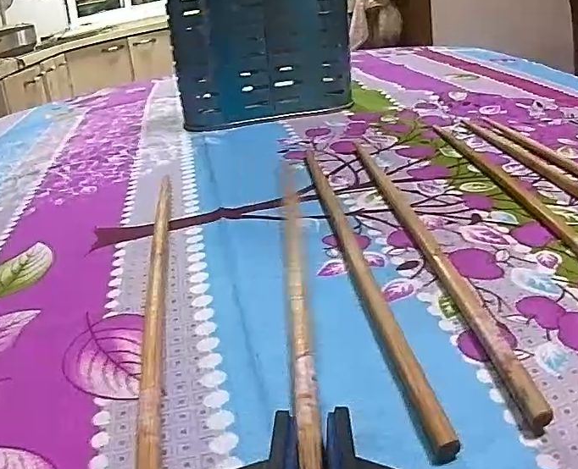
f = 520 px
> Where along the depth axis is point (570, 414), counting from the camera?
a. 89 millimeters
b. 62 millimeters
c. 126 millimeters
c
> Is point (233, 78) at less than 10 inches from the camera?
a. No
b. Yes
a
